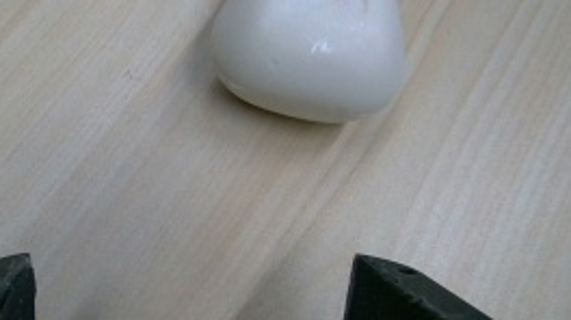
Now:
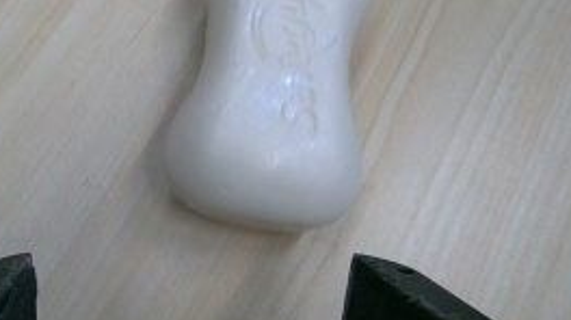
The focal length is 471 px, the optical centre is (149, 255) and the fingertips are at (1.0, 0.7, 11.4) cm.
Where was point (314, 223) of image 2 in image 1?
[359, 110]
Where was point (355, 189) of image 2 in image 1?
[401, 80]
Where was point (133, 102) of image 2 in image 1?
[178, 4]
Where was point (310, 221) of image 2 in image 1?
[355, 107]
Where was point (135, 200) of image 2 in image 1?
[174, 94]
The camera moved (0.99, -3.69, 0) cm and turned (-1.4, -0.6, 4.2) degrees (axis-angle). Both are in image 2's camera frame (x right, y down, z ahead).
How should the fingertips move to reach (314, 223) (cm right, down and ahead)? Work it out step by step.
Same point in image 1: (359, 110)
Lens distortion: small
With the camera's turn undone = (359, 110) rotated by (1.4, 0.6, -4.2) degrees = (355, 81)
Parallax in y = 81 - 223 = -142 px
Pixels from centre = 81 - 255 = -174 px
Depth = (focal length * move down - pixels from centre * move ahead) / parallax = (471 * (-3.69) - (-174) * 0) / (-142) = (-1737.99 - 0) / (-142) = -1737.99 / (-142) = 12.2 cm
Right of the camera = (x - centre x) * depth / focal length = (314 - 149) * 12.2 / 471 = 4.3 cm
Down from the camera = (y - centre y) * depth / focal length = (223 - 255) * 12.2 / 471 = -0.8 cm
From the fingertips = (right, down, depth) - fingertips = (4.3, -0.8, 12.2) - (1.0, 0.7, 11.4) = (3.3, -1.5, 0.8) cm
Is that point where the fingertips would close? maybe
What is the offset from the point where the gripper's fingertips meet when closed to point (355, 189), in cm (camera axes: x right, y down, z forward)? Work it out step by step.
Same point in image 1: (401, 80)
Lens distortion: small
With the camera's turn undone = (401, 80) rotated by (1.4, 0.6, -4.2) degrees = (396, 47)
Parallax in y = 47 - 189 = -142 px
Pixels from centre = 47 - 255 = -208 px
Depth = (focal length * move down - pixels from centre * move ahead) / parallax = (471 * (-3.69) - (-208) * 0) / (-142) = (-1737.99 - 0) / (-142) = -1737.99 / (-142) = 12.2 cm
Right of the camera = (x - centre x) * depth / focal length = (355 - 149) * 12.2 / 471 = 5.3 cm
Down from the camera = (y - centre y) * depth / focal length = (189 - 255) * 12.2 / 471 = -1.7 cm
From the fingertips = (right, down, depth) - fingertips = (5.3, -1.7, 12.2) - (1.0, 0.7, 11.4) = (4.3, -2.4, 0.8) cm
Is that point where the fingertips would close? no
